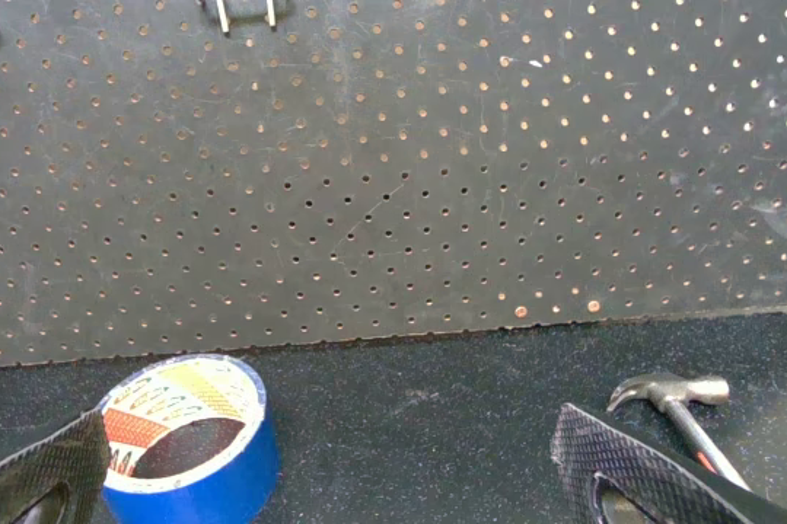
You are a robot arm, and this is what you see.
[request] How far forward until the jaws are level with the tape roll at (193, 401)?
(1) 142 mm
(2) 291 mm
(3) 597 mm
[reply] 1
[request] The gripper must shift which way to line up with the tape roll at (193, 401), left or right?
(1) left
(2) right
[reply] 1
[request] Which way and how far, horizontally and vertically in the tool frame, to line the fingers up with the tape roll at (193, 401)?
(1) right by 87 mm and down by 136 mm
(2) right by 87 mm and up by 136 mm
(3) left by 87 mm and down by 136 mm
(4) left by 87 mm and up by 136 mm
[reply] 3
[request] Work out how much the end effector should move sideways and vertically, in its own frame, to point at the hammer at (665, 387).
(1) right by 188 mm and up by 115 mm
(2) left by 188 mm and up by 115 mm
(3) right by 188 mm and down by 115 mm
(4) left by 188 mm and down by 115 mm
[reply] 3
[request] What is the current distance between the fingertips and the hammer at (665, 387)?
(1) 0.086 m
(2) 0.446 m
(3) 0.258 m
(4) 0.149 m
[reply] 3
